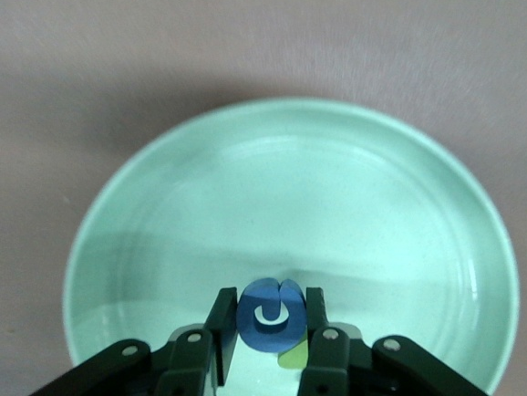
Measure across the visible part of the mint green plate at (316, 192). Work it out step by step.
Real span ≈ 17.7 cm
Opposite edges: (83, 223), (512, 253)
Span in pixels = √((512 - 83)² + (253 - 223)²) = 430 px
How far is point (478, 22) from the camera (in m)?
0.152
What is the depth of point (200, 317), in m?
0.175
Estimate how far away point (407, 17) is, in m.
0.152
